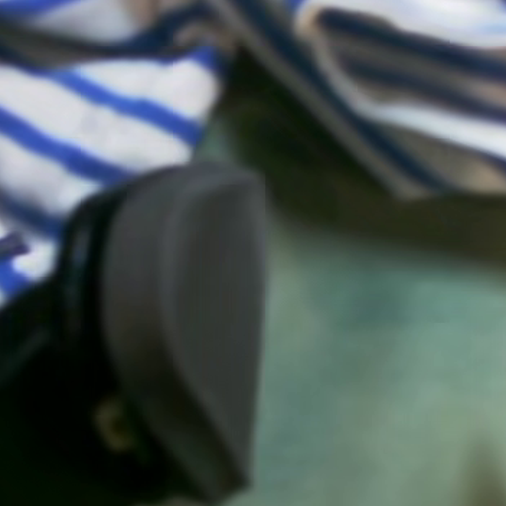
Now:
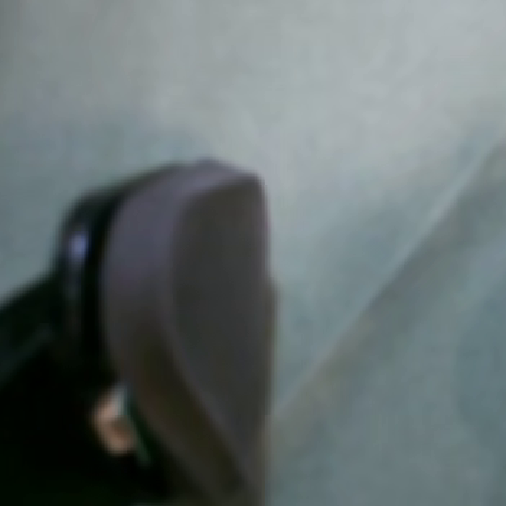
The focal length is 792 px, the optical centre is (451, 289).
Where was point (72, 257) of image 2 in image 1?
on the gripper
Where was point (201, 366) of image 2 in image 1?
on the gripper
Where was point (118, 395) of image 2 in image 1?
on the gripper
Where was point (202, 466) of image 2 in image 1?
on the gripper
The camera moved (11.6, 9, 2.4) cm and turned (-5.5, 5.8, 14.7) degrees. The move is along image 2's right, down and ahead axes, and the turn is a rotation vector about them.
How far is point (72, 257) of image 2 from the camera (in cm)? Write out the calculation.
In image 1: it moves with the camera, so can't triangulate
Depth by eye ≈ 7.5 cm
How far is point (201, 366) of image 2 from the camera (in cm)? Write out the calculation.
In image 1: it moves with the camera, so can't triangulate
Depth by eye ≈ 8.5 cm
